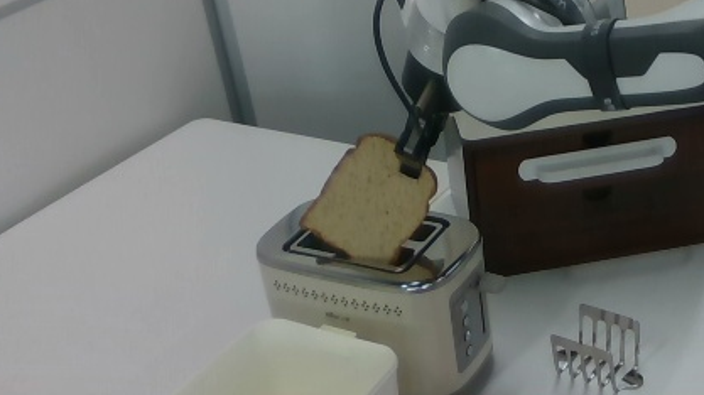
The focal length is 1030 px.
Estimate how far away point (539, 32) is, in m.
0.77
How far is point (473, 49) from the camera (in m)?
0.78
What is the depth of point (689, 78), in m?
0.72
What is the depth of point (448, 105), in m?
0.98
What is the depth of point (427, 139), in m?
1.04
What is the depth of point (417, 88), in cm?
97.3
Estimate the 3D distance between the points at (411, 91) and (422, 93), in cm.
1.5
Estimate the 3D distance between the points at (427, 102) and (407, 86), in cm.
2.6
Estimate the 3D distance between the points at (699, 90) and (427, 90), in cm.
32.0
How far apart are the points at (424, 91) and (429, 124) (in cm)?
3.8
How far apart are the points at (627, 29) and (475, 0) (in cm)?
18.4
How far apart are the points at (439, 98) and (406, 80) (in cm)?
4.0
